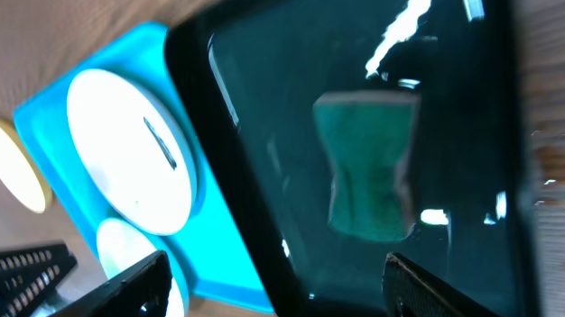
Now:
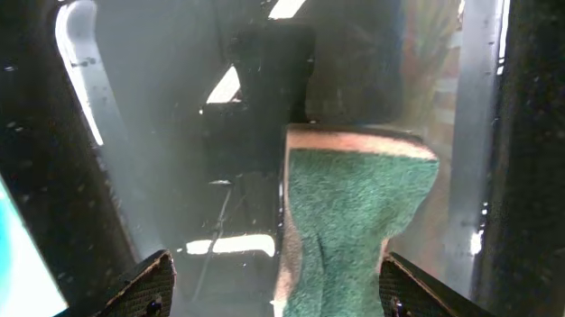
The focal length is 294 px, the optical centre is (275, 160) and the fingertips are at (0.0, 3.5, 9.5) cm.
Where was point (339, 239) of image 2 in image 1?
[353, 162]
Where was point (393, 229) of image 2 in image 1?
[388, 156]
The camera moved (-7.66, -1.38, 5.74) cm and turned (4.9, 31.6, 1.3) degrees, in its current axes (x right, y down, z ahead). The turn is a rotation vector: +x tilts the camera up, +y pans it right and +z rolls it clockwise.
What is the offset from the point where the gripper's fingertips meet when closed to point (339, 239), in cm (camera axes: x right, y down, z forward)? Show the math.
In image 1: (353, 162)
Lens distortion: small
Corrected for the turn = (353, 162) rotated by (-4.9, -31.6, -1.3) degrees = (187, 188)
Disparity in x = 187 − 339 = -152 px
Pixels from centre = 187 − 275 = -88 px
Depth = (focal length × move right − pixels from centre × move ahead) / disparity = (294 × (-7.66) − (-88) × 5.74) / (-152) = (-2252.04 − (-505.12)) / (-152) = -1746.92 / (-152) = 11.5 cm
Right of the camera = (x − centre x) × depth / focal length = (339 − 275) × 11.5 / 294 = 2.5 cm
Down from the camera = (y − centre y) × depth / focal length = (239 − 160) × 11.5 / 294 = 3.1 cm
From the fingertips = (right, down, depth) − fingertips = (2.5, 3.1, 11.5) − (0.0, 3.5, 9.5) = (2.5, -0.4, 2.0) cm
Between the fingers? no
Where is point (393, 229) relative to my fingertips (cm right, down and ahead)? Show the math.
In image 1: (388, 156)
Lens distortion: small
Corrected for the turn = (388, 156) rotated by (-4.9, -31.6, -1.3) degrees = (220, 181)
Disparity in x = 220 − 393 = -173 px
Pixels from centre = 220 − 275 = -55 px
Depth = (focal length × move right − pixels from centre × move ahead) / disparity = (294 × (-7.66) − (-55) × 5.74) / (-173) = (-2252.04 − (-315.7)) / (-173) = -1936.34 / (-173) = 11.2 cm
Right of the camera = (x − centre x) × depth / focal length = (393 − 275) × 11.2 / 294 = 4.5 cm
Down from the camera = (y − centre y) × depth / focal length = (229 − 160) × 11.2 / 294 = 2.6 cm
From the fingertips = (right, down, depth) − fingertips = (4.5, 2.6, 11.2) − (0.0, 3.5, 9.5) = (4.5, -0.9, 1.7) cm
Between the fingers? no
